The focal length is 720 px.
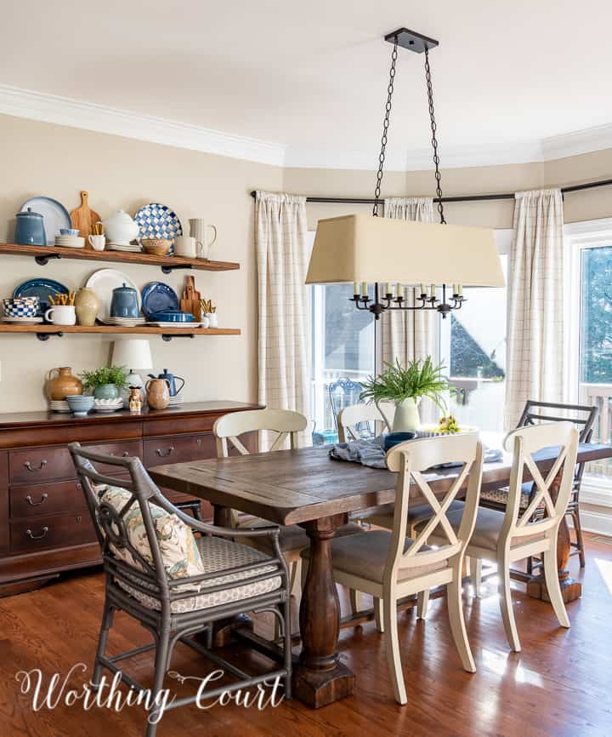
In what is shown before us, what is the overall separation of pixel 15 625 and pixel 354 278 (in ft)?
7.48

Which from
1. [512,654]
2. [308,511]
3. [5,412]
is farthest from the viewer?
[5,412]

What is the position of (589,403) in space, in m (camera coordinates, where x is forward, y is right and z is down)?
(5.16, 2.02, 0.25)

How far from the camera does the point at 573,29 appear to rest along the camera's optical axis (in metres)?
3.35

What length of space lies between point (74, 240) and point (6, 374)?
88 cm

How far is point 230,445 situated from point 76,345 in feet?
3.92

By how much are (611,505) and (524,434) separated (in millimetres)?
2381

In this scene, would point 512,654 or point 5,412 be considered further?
point 5,412

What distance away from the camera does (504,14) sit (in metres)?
3.20

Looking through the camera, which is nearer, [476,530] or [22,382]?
[476,530]

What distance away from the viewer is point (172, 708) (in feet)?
8.10

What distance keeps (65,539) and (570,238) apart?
389 cm

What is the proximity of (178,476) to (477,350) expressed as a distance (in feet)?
11.0

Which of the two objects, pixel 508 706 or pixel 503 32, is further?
pixel 503 32

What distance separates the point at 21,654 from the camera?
308cm

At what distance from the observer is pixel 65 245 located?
4.18 metres

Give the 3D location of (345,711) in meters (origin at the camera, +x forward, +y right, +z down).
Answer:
(2.59, 0.14, 1.23)

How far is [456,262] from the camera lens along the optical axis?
10.2 ft

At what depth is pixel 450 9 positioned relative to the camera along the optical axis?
3162mm

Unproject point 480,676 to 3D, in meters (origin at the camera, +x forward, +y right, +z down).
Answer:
(2.84, 0.69, 1.21)

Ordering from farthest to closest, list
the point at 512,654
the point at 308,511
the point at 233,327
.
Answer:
the point at 233,327
the point at 512,654
the point at 308,511

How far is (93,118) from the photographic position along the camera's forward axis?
4.50 m

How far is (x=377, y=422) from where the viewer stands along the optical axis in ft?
17.4
